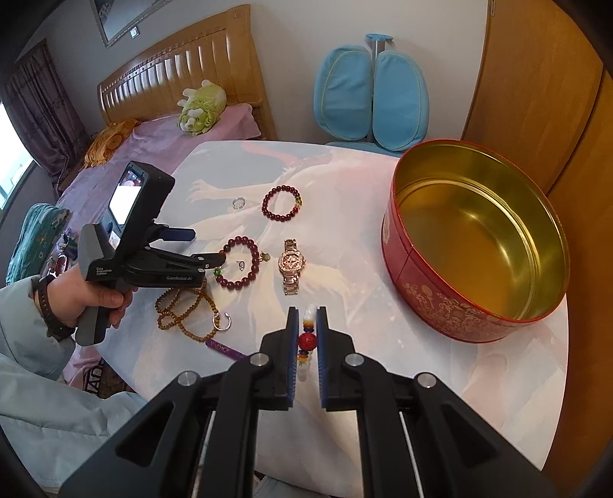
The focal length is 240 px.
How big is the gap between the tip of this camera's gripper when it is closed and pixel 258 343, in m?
0.137

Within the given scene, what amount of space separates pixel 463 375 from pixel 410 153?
0.897 feet

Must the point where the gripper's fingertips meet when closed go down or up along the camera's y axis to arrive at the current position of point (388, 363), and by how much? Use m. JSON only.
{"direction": "down", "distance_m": 0.076}

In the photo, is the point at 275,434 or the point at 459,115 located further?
the point at 459,115

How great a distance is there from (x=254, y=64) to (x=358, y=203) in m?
1.102

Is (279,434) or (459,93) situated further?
(459,93)

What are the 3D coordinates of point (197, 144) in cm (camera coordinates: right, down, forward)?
(-50.4, -49.2, 88.2)

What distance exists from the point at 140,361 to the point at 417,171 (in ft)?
1.553

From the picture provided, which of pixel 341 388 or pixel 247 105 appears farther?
pixel 247 105

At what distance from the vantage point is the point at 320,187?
346 millimetres

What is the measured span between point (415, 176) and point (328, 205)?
5.40 inches

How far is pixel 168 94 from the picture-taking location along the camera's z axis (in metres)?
1.062

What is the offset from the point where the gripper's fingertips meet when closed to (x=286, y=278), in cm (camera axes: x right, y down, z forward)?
(-2.8, -0.9, 13.6)

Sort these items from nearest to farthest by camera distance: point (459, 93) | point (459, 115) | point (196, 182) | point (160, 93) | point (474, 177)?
point (474, 177)
point (196, 182)
point (459, 93)
point (459, 115)
point (160, 93)

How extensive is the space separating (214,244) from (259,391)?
28.0 centimetres

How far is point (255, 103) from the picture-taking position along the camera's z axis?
1.026 meters

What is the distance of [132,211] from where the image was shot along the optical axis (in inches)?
6.03

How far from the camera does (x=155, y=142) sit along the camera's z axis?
3.371 ft

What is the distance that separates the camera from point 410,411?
0.200ft

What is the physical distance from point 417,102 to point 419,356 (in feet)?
2.639

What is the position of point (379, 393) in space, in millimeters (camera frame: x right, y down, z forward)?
(21, 43, 61)

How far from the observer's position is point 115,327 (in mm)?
198

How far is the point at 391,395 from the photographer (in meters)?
0.059

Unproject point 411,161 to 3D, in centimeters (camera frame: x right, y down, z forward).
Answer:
(13.5, -12.3, 27.2)

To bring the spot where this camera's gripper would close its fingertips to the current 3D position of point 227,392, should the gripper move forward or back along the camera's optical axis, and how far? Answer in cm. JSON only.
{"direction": "back", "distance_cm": 6.9}

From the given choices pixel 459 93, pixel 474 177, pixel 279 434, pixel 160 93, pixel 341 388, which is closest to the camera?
pixel 341 388

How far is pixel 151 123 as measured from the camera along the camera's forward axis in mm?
1200
